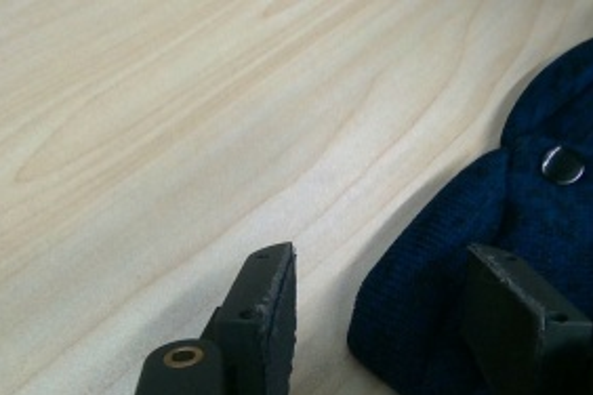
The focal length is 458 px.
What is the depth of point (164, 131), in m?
0.143
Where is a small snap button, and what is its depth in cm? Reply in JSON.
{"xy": [560, 167], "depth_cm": 12.2}
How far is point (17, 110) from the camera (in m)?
0.140
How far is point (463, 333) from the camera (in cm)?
9.6
